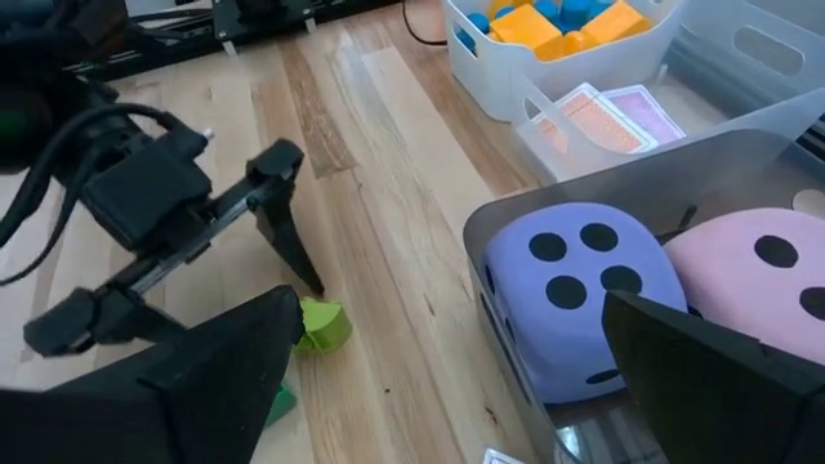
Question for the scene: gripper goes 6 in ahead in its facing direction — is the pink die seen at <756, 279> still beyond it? Nope.
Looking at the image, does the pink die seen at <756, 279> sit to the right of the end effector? Yep.
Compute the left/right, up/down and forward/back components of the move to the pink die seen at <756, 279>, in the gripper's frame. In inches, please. 5.5 in to the right; 1.0 in down; 2.7 in forward.
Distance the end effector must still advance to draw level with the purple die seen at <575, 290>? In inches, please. Around 2.8 in.
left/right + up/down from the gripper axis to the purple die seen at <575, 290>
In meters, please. 0.062 m to the right; 0.034 m down.
